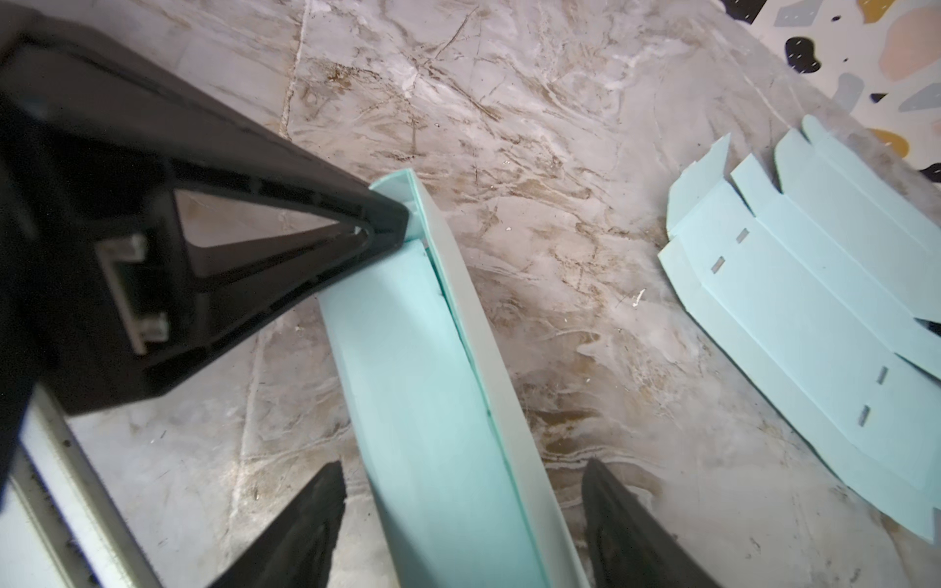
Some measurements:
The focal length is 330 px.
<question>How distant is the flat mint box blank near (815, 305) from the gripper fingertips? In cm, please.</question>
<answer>35.2cm</answer>
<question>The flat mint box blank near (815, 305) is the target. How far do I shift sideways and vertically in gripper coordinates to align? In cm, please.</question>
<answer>right 29.9cm, down 4.8cm</answer>
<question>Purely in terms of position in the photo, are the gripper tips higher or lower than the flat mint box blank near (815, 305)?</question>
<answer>lower</answer>
